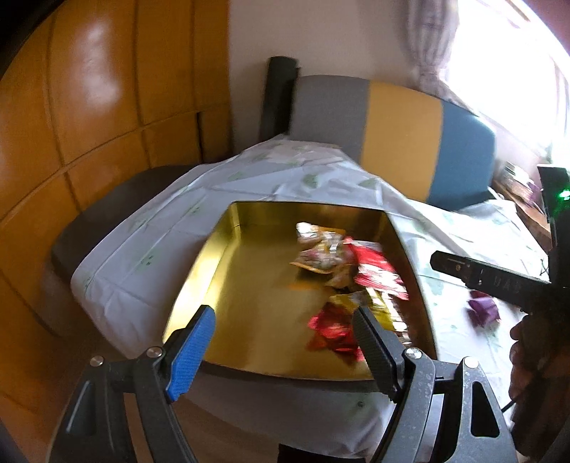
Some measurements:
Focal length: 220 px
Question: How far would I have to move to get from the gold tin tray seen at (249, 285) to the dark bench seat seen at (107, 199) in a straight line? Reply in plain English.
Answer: In the real scene, the gold tin tray seen at (249, 285) and the dark bench seat seen at (107, 199) are separated by 625 millimeters, point to point.

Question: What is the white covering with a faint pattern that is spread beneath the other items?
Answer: A tablecloth

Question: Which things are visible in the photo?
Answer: Open tin, wrapped items, table, seating, gripper parts

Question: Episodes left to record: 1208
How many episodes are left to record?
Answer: There are 1208 episodes left to record.

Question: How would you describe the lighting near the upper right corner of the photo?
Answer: The upper right corner is very bright and appears overexposed.

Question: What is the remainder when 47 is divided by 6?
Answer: Five

